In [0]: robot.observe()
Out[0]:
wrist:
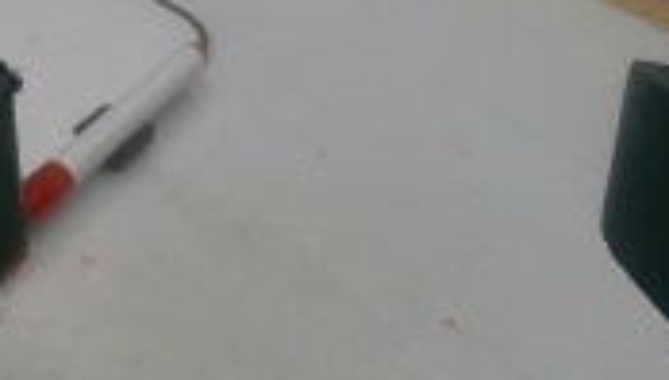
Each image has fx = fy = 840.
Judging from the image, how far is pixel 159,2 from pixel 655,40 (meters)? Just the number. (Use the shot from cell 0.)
0.26

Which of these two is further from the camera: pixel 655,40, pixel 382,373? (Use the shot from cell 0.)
pixel 655,40

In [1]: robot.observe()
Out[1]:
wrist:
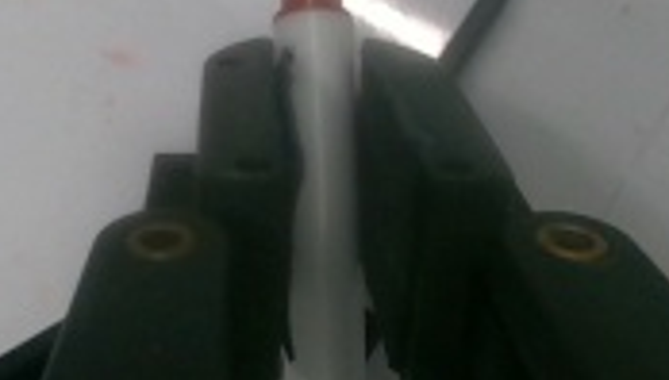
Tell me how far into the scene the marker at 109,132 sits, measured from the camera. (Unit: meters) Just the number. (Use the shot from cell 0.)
0.24

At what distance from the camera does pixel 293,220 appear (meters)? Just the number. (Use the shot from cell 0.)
0.25

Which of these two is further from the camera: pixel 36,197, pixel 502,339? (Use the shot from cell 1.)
pixel 36,197

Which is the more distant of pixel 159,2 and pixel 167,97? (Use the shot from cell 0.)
pixel 159,2

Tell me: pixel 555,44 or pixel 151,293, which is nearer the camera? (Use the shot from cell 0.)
pixel 151,293

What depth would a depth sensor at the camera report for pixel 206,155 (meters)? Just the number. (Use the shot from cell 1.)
0.08

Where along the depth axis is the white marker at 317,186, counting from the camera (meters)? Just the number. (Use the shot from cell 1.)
0.10

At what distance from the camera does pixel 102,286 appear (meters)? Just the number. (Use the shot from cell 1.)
0.07

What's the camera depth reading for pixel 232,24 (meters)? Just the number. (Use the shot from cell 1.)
0.13

